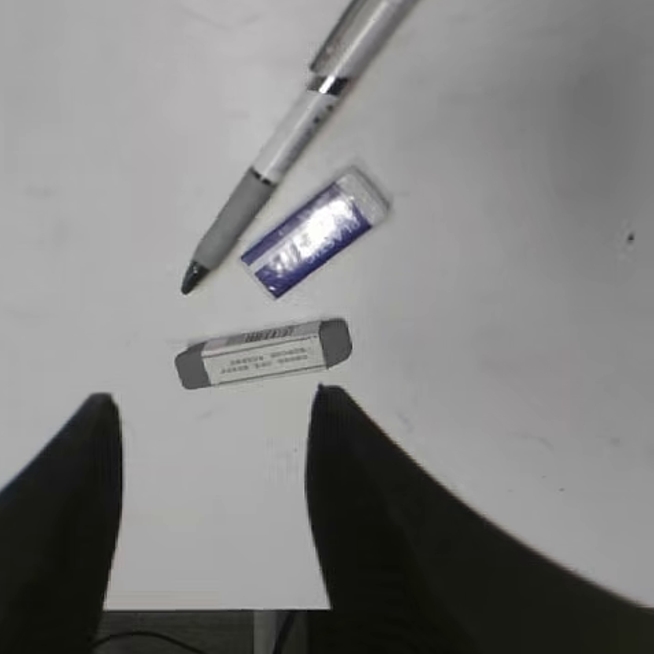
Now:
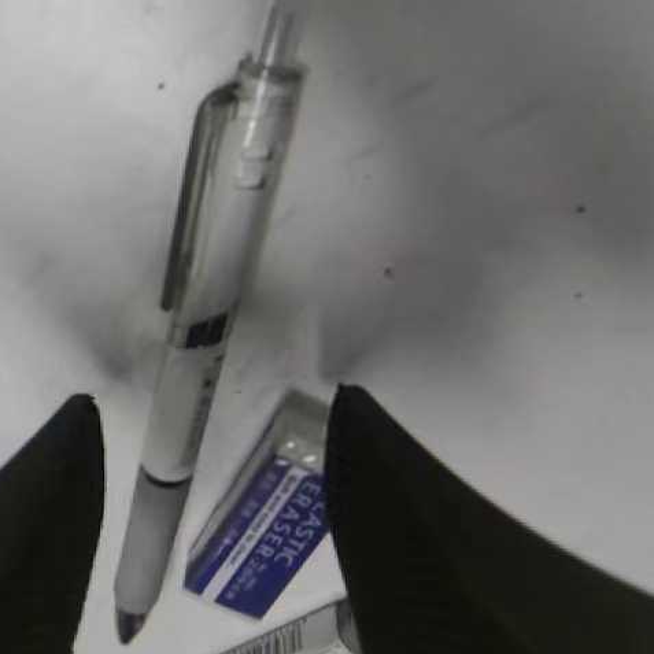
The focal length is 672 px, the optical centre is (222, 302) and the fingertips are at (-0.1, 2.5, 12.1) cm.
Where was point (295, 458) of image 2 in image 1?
[344, 189]
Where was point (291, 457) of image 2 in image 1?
[342, 187]
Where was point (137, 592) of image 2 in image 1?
[212, 252]
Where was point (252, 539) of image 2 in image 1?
[297, 235]
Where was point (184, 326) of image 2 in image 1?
[320, 77]
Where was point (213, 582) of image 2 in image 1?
[260, 258]
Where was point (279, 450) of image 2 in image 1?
[337, 181]
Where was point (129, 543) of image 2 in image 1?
[222, 215]
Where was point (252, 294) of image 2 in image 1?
[364, 80]
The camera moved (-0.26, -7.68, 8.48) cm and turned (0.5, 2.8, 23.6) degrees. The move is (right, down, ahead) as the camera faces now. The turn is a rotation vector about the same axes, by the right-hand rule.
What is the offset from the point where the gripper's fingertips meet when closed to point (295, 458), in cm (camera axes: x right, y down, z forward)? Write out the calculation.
Match in image 1: (344, 189)
Lens distortion: small
With the camera's turn undone = (344, 189) rotated by (-0.5, -2.8, -23.6) degrees = (257, 163)
Shift in y = 163 - 458 = -295 px
Pixels from centre = 163 - 302 = -139 px
Depth = (focal length × move down - pixels from centre × move ahead) / shift = (672 × (-7.68) - (-139) × 8.48) / (-295) = (-5160.96 - (-1178.72)) / (-295) = -3982.24 / (-295) = 13.5 cm
Right of the camera = (x - centre x) × depth / focal length = (295 - 222) × 13.5 / 672 = 1.5 cm
Down from the camera = (y - centre y) × depth / focal length = (458 - 302) × 13.5 / 672 = 3.1 cm
Offset = (right, down, depth) - fingertips = (1.5, 3.1, 13.5) - (-0.1, 2.5, 12.1) = (1.6, 0.6, 1.4) cm
Between the fingers? maybe
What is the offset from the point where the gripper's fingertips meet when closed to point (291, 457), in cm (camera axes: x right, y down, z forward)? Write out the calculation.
Match in image 1: (342, 187)
Lens distortion: small
With the camera's turn undone = (342, 187) rotated by (-0.5, -2.8, -23.6) degrees = (255, 162)
Shift in y = 162 - 457 = -295 px
Pixels from centre = 162 - 302 = -140 px
Depth = (focal length × move down - pixels from centre × move ahead) / shift = (672 × (-7.68) - (-140) × 8.48) / (-295) = (-5160.96 - (-1187.2)) / (-295) = -3973.76 / (-295) = 13.5 cm
Right of the camera = (x - centre x) × depth / focal length = (291 - 222) × 13.5 / 672 = 1.4 cm
Down from the camera = (y - centre y) × depth / focal length = (457 - 302) × 13.5 / 672 = 3.1 cm
Offset = (right, down, depth) - fingertips = (1.4, 3.1, 13.5) - (-0.1, 2.5, 12.1) = (1.5, 0.6, 1.4) cm
Between the fingers? maybe
